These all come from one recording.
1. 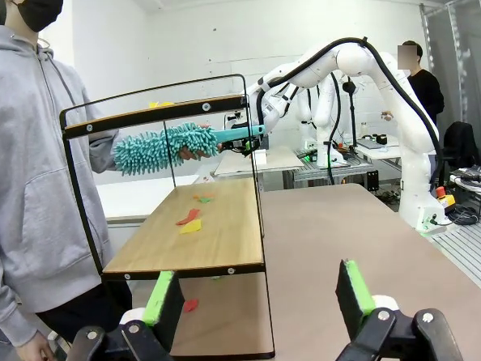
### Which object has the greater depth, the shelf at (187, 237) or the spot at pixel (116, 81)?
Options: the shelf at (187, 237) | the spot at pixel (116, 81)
the spot at pixel (116, 81)

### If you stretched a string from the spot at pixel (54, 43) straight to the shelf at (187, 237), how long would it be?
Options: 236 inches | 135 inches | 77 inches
77 inches

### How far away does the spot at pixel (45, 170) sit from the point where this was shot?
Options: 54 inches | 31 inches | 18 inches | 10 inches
18 inches

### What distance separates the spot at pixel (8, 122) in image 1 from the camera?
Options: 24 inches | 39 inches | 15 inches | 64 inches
15 inches

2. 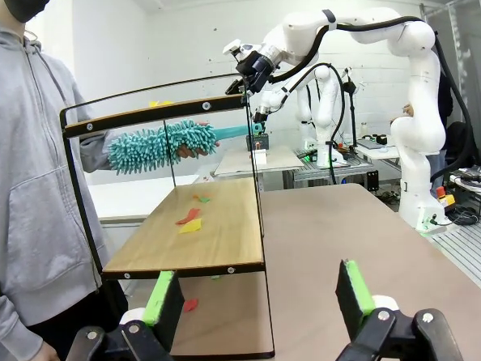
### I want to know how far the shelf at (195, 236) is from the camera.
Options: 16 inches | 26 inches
16 inches

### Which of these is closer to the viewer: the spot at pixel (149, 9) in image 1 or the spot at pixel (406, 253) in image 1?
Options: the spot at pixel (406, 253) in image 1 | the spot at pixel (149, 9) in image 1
the spot at pixel (406, 253) in image 1

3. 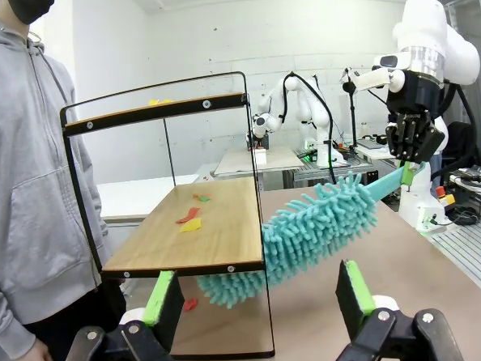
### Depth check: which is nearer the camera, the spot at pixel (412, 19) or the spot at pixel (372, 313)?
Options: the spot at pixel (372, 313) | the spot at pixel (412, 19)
the spot at pixel (372, 313)

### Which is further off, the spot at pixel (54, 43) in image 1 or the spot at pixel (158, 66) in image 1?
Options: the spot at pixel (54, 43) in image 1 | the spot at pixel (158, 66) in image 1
the spot at pixel (158, 66) in image 1

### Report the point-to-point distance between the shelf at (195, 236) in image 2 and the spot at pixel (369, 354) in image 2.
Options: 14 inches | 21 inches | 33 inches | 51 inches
14 inches

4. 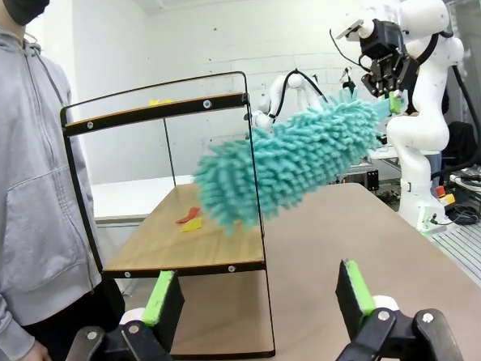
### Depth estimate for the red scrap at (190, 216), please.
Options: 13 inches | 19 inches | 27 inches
19 inches

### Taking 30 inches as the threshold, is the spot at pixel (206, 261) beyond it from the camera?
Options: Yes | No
No

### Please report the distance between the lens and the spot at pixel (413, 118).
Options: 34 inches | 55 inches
34 inches

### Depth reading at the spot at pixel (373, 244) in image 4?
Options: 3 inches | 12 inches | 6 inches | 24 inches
24 inches

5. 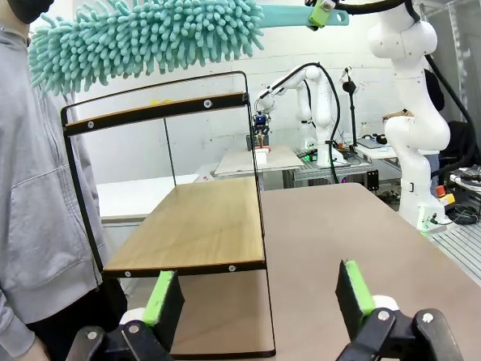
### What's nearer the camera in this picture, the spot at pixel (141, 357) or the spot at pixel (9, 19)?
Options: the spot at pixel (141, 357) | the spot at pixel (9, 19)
the spot at pixel (141, 357)

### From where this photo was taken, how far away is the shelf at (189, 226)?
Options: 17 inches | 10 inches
17 inches

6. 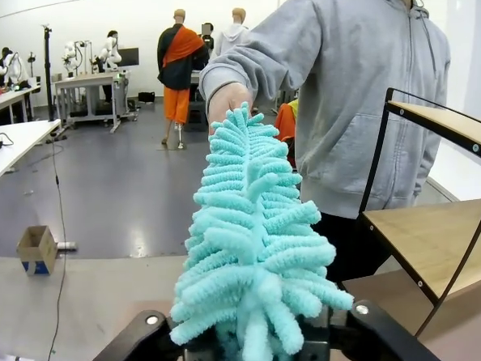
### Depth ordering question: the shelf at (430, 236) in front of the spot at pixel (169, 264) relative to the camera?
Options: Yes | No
Yes

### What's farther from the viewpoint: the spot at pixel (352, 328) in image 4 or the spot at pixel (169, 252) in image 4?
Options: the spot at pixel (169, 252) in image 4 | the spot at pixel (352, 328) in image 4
the spot at pixel (169, 252) in image 4

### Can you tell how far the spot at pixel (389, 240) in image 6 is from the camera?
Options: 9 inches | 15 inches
15 inches

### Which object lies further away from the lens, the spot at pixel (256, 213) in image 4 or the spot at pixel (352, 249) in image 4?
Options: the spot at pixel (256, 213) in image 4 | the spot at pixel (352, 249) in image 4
the spot at pixel (352, 249) in image 4

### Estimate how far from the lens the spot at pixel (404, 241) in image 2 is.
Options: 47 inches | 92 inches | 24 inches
24 inches

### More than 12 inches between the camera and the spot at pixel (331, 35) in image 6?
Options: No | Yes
Yes

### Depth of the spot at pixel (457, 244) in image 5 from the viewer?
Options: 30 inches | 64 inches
30 inches

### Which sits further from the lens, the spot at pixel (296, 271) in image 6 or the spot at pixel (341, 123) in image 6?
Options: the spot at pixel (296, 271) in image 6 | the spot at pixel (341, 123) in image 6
the spot at pixel (341, 123) in image 6

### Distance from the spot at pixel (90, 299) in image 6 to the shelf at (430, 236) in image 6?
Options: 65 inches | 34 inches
65 inches

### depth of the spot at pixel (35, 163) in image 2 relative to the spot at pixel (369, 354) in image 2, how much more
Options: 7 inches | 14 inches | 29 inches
14 inches

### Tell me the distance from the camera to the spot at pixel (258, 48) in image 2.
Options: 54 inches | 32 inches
32 inches

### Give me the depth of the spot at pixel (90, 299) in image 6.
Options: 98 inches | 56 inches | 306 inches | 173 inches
56 inches

